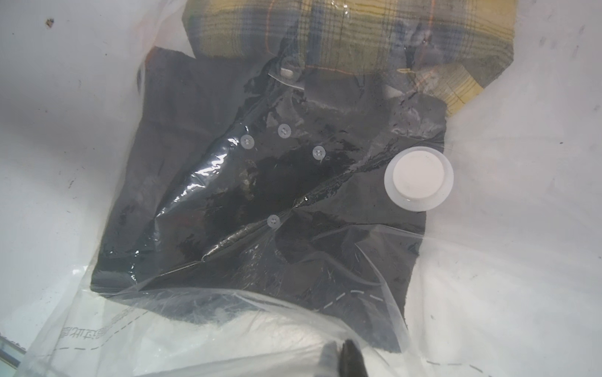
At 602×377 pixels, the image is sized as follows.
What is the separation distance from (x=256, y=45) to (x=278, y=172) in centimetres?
9.6

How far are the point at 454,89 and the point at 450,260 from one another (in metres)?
0.14

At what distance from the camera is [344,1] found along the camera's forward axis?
19.1 centimetres

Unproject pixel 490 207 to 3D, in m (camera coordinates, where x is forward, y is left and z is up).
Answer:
(0.224, -0.176, -0.016)

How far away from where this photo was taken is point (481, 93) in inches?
9.00

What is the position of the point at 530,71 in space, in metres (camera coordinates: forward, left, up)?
(0.229, -0.213, 0.100)

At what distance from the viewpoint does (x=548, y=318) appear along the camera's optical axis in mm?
210

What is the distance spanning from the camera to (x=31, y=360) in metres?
0.26

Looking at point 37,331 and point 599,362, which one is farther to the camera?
point 37,331

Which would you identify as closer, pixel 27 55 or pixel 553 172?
pixel 553 172

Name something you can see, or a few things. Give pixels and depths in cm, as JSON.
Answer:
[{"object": "round white valve cap", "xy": [419, 178], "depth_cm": 19.8}, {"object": "dark folded shirt", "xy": [278, 180], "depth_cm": 21.2}]

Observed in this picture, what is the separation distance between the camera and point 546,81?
228 millimetres

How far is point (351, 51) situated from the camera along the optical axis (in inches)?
7.85

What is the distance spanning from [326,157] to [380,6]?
4.35 inches

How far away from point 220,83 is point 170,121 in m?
0.06

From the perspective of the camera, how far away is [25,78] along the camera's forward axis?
30.4 cm

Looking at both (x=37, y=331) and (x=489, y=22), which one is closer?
(x=489, y=22)

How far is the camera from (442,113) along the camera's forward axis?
21.3cm
